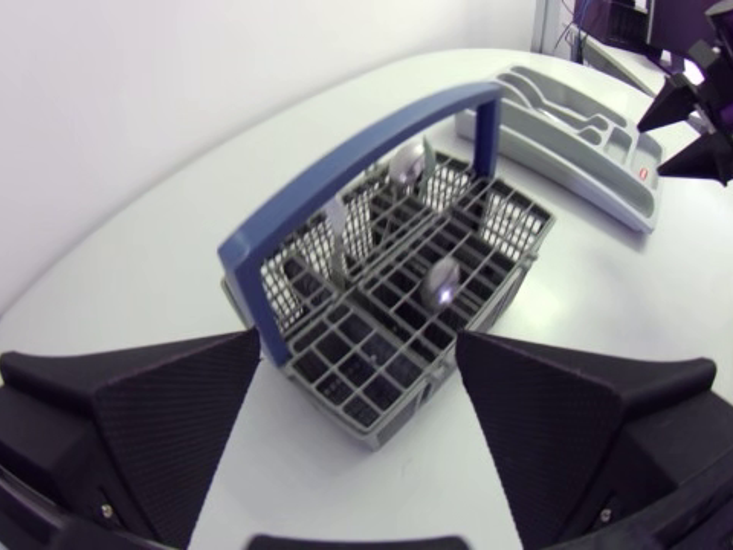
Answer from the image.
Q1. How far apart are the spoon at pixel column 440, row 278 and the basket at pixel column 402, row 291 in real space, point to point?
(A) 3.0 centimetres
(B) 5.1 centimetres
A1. A

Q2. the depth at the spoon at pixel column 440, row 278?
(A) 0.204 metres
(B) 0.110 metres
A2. A

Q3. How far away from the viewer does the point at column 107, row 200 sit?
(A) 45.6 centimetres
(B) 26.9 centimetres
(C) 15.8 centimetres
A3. A

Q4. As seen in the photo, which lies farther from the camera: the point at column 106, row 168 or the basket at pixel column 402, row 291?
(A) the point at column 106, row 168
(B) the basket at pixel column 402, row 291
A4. A

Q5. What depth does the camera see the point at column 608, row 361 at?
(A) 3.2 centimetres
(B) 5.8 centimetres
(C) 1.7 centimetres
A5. B

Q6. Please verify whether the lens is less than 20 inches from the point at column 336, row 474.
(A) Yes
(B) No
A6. A

